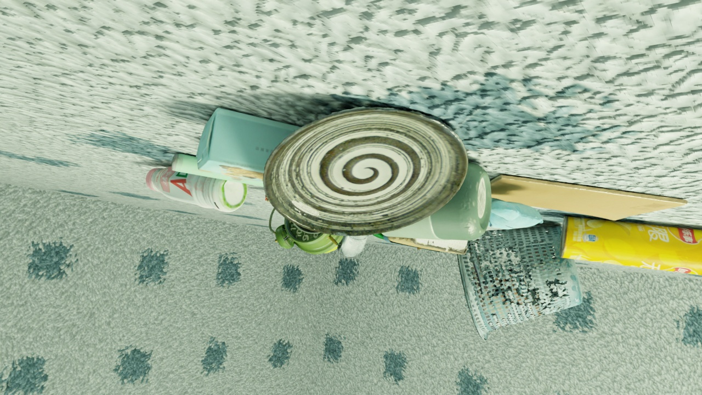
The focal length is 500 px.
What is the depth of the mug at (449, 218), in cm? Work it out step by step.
Edge pixels: (389, 236), (478, 165)
Real size: about 12.4 cm
Size in pixels = sqrt((478 - 389)^2 + (236 - 165)^2) = 114 px
Distance = focal length * real size / size in pixels = 500 * 12.4 / 114 = 54.4 cm
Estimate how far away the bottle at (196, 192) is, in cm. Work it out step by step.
Edge pixels: (145, 177), (245, 199)
Real size: about 16.7 cm
Size in pixels = sqrt((245 - 145)^2 + (199 - 177)^2) = 102 px
Distance = focal length * real size / size in pixels = 500 * 16.7 / 102 = 81.9 cm
